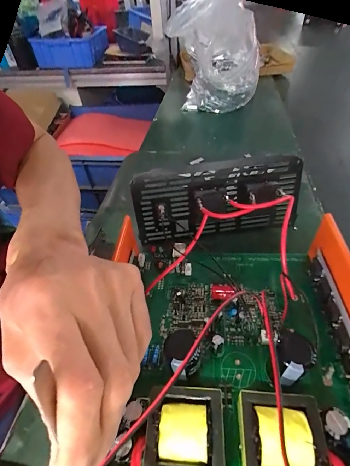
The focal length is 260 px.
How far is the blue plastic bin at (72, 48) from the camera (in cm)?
85.6
